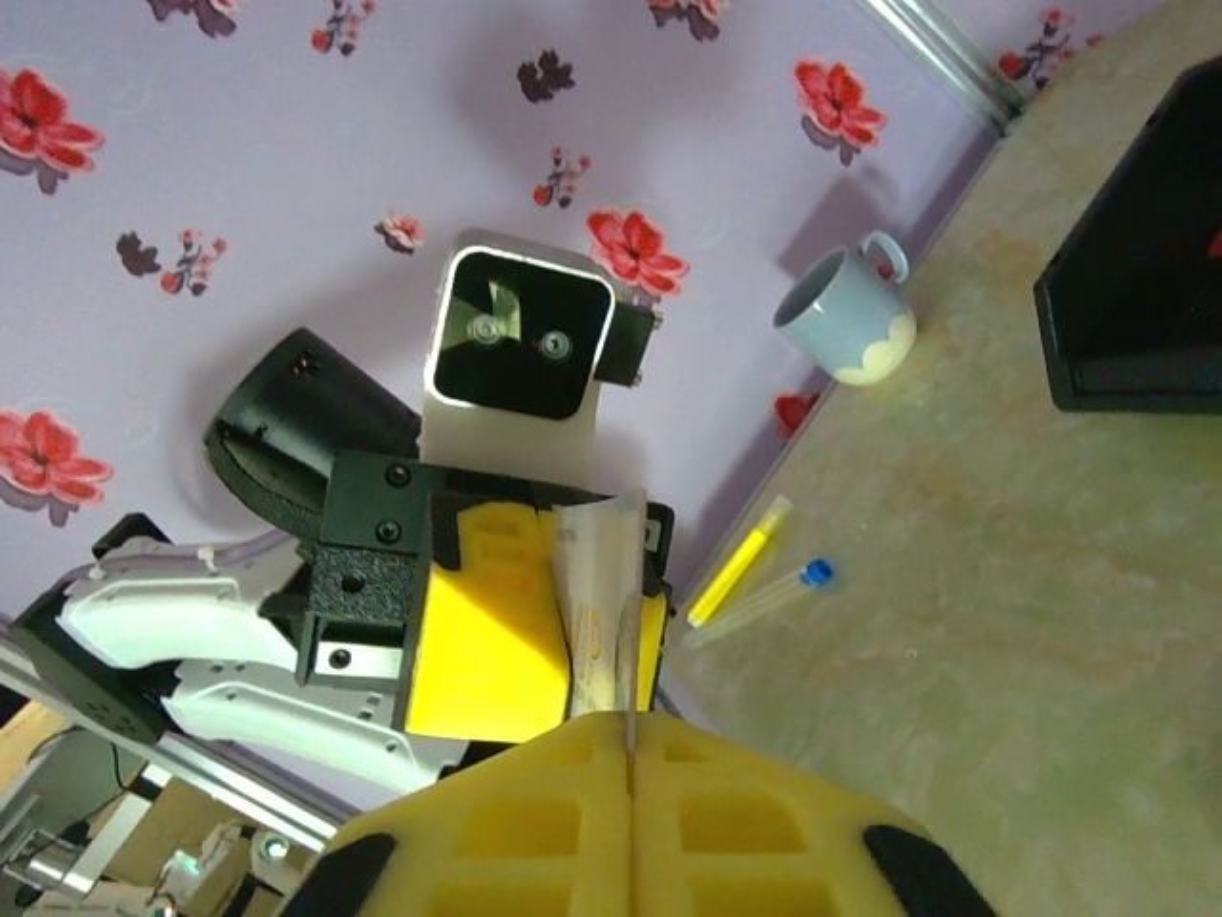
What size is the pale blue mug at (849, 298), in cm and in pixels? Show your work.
True size ≈ 11.6 cm
Opposite edges: (816, 264), (906, 355)
Size in the image = √((906 − 816)² + (355 − 264)²) = 128 px
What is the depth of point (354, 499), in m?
0.19
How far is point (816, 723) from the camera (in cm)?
43.8
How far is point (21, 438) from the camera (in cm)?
67.2
